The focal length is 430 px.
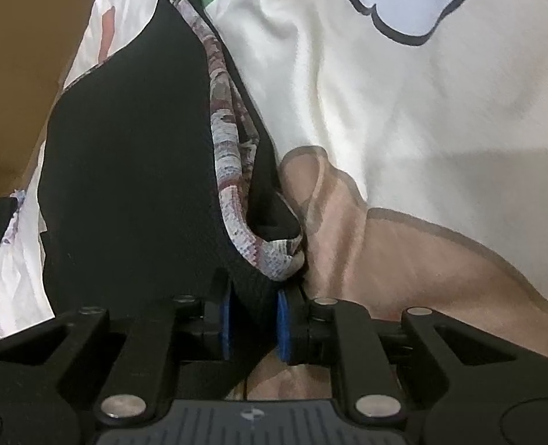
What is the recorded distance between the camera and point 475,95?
0.12 meters

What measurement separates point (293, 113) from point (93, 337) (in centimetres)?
13.1

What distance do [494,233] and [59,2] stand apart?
0.66 m

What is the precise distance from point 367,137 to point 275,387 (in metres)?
0.10

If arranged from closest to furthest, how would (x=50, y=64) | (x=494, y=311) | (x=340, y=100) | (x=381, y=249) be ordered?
(x=494, y=311) < (x=381, y=249) < (x=340, y=100) < (x=50, y=64)

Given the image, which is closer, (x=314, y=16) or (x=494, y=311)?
(x=494, y=311)

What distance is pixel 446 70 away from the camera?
127 mm

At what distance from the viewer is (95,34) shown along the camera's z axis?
0.46 m

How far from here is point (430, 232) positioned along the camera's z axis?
134 millimetres

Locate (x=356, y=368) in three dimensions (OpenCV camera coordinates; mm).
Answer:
(14, 25, 71)

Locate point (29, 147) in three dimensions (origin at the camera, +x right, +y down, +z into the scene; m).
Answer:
(-0.508, -0.147, 0.793)

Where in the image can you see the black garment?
(131, 162)

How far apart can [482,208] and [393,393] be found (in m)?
0.08

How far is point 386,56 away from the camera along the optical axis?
0.15 meters

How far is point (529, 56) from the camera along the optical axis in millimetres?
105

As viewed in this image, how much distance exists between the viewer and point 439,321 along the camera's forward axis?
0.09m

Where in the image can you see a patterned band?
(227, 156)

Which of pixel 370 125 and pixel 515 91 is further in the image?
pixel 370 125

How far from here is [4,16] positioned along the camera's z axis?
1.686 feet
